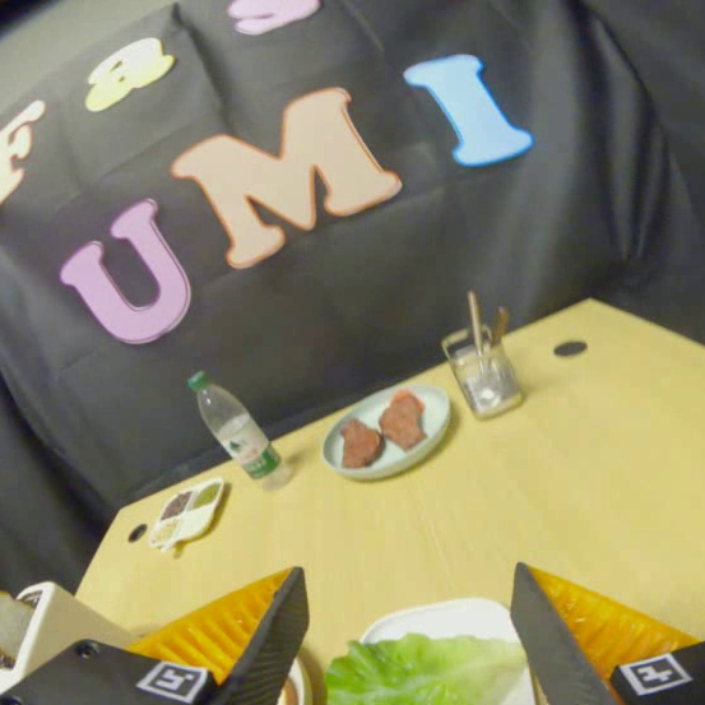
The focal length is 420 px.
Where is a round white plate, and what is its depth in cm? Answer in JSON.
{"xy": [397, 459], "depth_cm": 52.7}
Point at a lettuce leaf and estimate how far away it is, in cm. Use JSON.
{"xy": [413, 686], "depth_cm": 25.2}
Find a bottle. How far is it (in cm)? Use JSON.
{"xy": [227, 418], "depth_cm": 56.9}
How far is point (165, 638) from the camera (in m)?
0.083
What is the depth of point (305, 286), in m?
0.781
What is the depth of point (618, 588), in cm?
27.8
